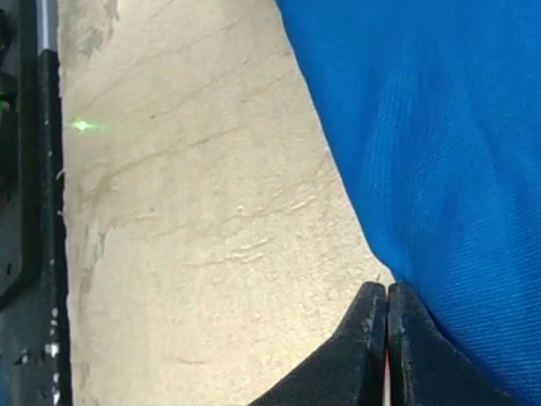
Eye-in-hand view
the spot at pixel (117, 96) depth: 12 inches
the spot at pixel (227, 176) range from camera: 9 inches
the spot at pixel (279, 200) depth value: 8 inches
